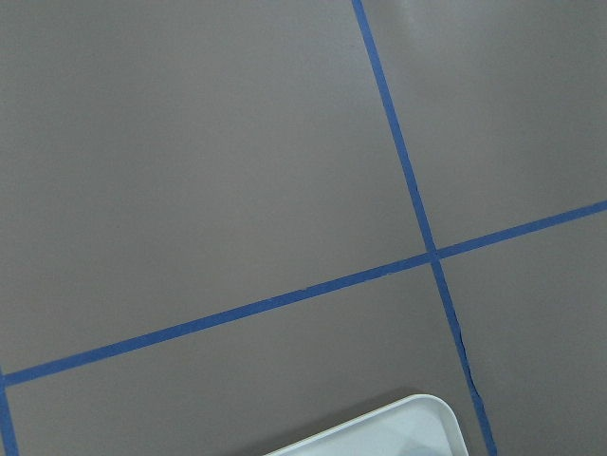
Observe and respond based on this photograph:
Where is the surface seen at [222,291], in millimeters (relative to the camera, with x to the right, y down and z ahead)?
(-74, 55, 399)

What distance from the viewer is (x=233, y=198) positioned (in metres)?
0.411

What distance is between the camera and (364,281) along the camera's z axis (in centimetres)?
42.1

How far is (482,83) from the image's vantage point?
1.533 feet

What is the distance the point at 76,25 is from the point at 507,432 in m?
0.561

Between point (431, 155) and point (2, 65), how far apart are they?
0.410 metres

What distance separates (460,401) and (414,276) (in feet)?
0.410

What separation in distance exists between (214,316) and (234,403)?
0.077m

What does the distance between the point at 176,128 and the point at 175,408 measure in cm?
25.0

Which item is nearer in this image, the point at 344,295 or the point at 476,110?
the point at 344,295

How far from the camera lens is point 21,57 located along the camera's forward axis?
0.397 m

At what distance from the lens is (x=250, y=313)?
400 mm

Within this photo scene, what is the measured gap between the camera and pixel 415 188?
441mm

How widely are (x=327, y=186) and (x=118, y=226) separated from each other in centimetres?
19.5

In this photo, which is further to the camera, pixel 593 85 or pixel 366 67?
pixel 593 85

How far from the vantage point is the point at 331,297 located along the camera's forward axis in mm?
414

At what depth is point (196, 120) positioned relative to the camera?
1.361 ft

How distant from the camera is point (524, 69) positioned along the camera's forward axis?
47.8 cm

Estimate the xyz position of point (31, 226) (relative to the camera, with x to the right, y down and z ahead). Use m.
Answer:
(-0.235, -0.004, 0.380)

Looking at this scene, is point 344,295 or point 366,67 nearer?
point 344,295

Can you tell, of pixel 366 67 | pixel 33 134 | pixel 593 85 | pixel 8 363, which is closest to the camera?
pixel 8 363

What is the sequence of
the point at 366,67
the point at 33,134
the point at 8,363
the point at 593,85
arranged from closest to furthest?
the point at 8,363 < the point at 33,134 < the point at 366,67 < the point at 593,85

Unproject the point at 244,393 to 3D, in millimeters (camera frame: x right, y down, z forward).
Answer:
(-53, 144, 391)
